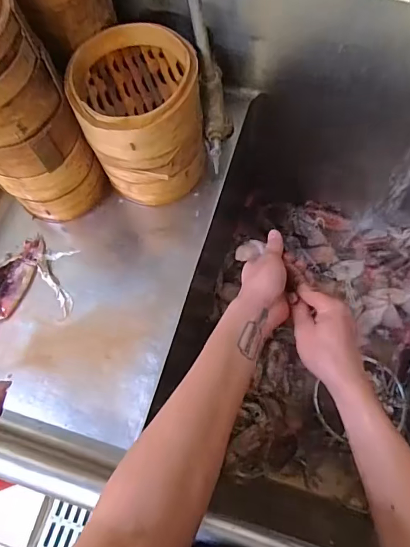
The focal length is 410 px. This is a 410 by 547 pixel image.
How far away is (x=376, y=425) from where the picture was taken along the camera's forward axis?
1.307 feet

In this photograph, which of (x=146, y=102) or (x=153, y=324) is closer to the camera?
(x=146, y=102)

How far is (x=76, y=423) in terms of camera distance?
1.825 feet

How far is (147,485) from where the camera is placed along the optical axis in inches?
12.49

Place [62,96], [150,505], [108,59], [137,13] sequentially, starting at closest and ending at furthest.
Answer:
1. [150,505]
2. [62,96]
3. [108,59]
4. [137,13]

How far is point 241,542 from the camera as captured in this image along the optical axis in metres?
0.438

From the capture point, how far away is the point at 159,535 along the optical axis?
11.97 inches

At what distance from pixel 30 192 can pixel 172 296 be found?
243mm

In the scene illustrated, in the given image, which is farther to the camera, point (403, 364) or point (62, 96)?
point (403, 364)

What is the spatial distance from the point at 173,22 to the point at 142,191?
0.912 feet

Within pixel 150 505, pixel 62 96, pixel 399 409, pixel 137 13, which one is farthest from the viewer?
pixel 399 409

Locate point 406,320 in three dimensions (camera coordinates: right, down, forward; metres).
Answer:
(0.429, 0.099, 0.882)

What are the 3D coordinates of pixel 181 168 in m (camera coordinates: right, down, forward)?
(-0.033, -0.148, 0.582)

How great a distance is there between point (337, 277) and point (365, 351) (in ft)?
0.549

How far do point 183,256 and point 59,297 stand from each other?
0.627 feet

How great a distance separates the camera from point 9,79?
0.418m

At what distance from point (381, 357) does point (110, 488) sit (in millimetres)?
687

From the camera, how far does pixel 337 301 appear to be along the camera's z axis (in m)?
0.489

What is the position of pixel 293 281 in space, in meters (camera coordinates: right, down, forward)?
(0.112, 0.010, 0.525)

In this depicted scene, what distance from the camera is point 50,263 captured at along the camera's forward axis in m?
0.622

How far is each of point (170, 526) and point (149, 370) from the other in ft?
0.875

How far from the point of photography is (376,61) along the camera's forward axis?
599mm

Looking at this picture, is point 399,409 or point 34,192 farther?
point 399,409
